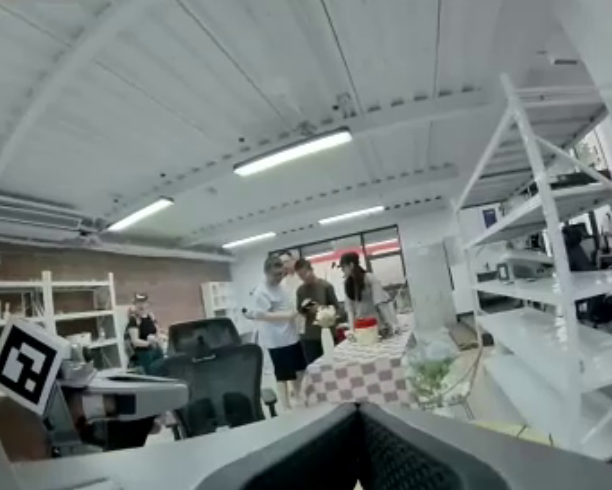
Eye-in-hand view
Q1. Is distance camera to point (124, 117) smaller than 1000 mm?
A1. Nope.

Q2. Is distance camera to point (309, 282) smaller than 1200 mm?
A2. Nope.

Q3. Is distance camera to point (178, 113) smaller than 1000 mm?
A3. Nope.

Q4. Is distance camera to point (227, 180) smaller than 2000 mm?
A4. Nope.

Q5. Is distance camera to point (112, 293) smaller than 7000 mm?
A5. Yep.

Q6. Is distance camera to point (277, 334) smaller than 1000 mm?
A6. Nope.

